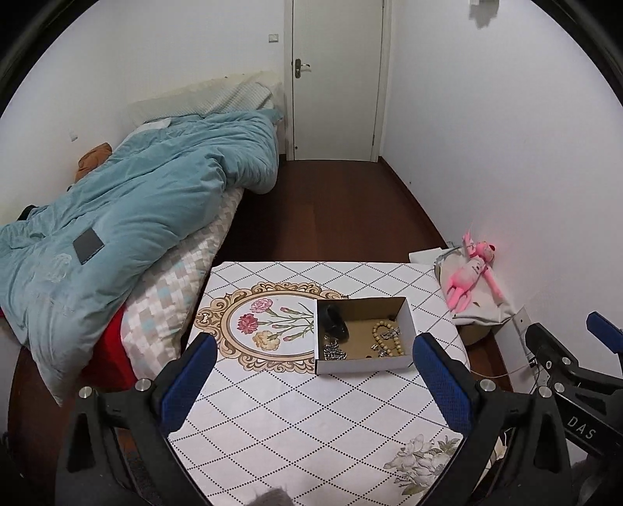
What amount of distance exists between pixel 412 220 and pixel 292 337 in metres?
1.374

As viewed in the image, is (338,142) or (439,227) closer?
(439,227)

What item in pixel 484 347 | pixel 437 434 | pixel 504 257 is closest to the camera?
pixel 437 434

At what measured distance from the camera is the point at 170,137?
1.297 m

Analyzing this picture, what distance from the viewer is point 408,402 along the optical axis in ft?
1.140

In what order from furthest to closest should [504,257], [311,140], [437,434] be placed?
[311,140], [504,257], [437,434]

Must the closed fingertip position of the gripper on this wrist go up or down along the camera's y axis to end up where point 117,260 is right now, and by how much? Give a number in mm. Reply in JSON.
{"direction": "up", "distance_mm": 43}

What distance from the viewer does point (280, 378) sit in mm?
385

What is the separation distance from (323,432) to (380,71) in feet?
8.004

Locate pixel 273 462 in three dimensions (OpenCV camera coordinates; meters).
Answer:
(-0.063, 0.311, 0.275)

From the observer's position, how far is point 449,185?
1.116 m

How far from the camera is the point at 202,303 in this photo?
0.494 meters

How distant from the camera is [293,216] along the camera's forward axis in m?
1.511

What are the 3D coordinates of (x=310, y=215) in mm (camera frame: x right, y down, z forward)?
(-20, -322, 1531)

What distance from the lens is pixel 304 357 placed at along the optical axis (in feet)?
1.369

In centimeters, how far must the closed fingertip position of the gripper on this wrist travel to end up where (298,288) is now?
40.4

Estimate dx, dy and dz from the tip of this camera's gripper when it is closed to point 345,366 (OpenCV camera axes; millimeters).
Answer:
(53, 132, 234)

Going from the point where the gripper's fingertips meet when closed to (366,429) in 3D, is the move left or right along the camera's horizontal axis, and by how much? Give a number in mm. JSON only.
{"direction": "right", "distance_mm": 88}

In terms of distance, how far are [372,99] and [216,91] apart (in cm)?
141.3

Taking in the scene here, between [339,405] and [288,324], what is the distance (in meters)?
0.189

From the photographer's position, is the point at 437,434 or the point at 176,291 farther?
the point at 176,291

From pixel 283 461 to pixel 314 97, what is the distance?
2347 millimetres

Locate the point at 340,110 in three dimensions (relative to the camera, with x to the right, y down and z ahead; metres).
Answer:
(0.244, -1.419, 1.868)

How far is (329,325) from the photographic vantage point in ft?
1.329

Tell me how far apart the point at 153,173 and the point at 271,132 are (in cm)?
92.1

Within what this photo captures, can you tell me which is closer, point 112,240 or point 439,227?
point 112,240

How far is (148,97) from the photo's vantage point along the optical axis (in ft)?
4.881
